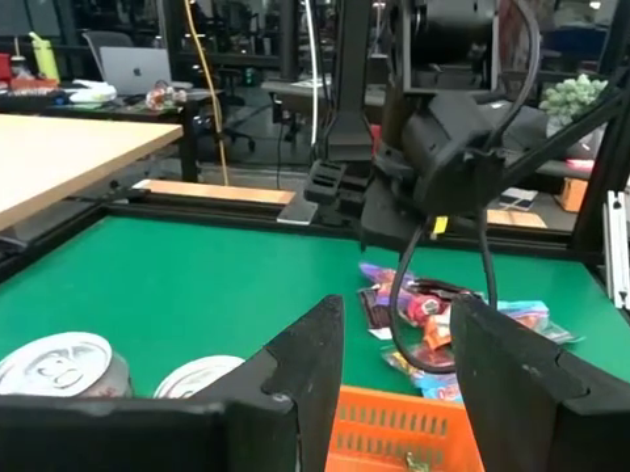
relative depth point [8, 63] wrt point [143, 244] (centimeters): 168.6
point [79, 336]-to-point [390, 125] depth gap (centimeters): 10.5
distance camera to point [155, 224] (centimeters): 65.6
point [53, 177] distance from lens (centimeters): 76.1
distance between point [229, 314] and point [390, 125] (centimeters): 26.1
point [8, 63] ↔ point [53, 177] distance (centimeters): 205.2
